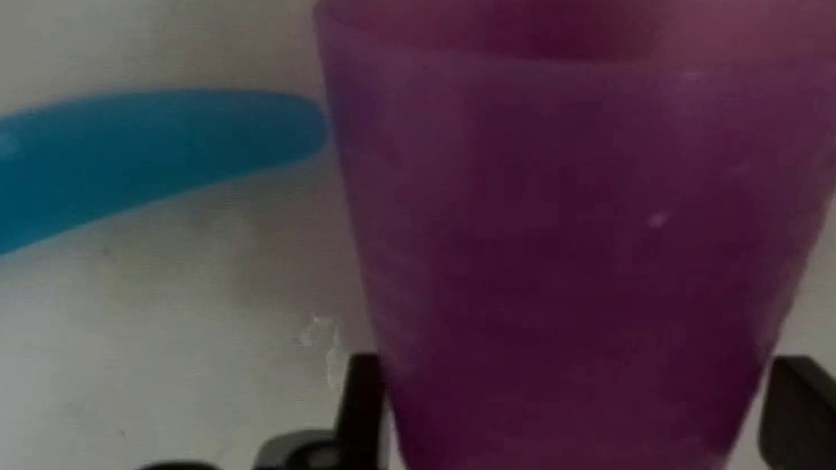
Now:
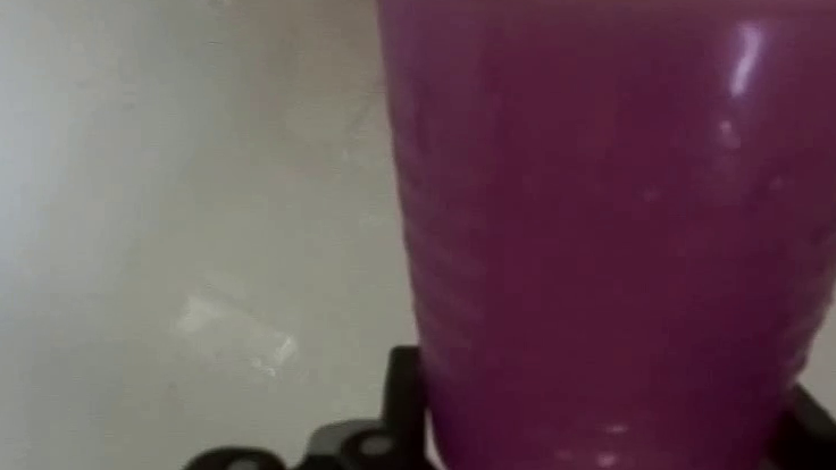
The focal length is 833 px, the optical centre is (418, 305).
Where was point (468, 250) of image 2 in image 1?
moved
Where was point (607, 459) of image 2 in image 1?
moved
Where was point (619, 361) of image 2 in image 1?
moved
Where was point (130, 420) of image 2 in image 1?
out of view
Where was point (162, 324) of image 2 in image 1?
out of view
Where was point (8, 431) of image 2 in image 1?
out of view
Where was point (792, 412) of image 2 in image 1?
on the gripper
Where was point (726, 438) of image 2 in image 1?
on the gripper
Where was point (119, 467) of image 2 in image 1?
out of view
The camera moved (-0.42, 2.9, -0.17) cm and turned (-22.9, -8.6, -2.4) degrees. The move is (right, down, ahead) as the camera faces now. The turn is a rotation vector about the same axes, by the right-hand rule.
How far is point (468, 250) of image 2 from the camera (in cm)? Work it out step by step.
In image 1: it moved, so can't triangulate
Depth by eye ≈ 10.8 cm
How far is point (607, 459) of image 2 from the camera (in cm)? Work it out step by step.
In image 1: it moved, so can't triangulate
Depth by eye ≈ 11.8 cm
